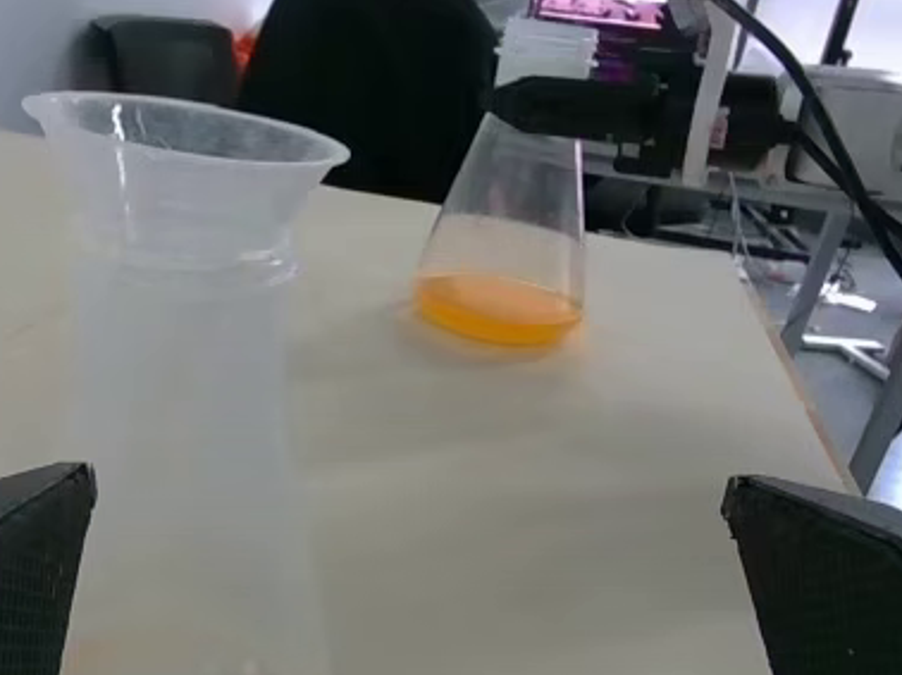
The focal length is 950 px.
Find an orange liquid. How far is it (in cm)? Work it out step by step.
Location: (497, 308)
Edge pixels: (417, 294), (574, 325)
Span in pixels = sqrt((574 - 417)**2 + (325 - 294)**2) = 160 px
Actual span ~ 8.2 cm
Depth = focal length * actual span / span in pixels = 950 * 8.2 / 160 = 48.7 cm
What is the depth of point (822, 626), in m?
0.082
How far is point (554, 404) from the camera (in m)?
0.436
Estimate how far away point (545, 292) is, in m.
0.466
